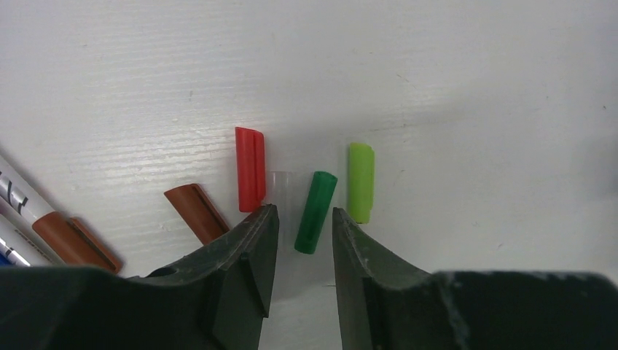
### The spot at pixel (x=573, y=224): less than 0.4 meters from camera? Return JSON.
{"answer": true}

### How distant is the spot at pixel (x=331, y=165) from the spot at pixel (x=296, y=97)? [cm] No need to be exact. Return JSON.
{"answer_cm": 4}

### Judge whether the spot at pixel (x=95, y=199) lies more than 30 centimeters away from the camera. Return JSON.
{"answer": false}

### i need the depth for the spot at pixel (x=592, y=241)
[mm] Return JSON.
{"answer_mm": 206}

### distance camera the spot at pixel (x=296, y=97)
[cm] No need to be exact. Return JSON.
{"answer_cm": 16}

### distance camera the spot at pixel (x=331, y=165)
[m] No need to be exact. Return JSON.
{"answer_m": 0.17}

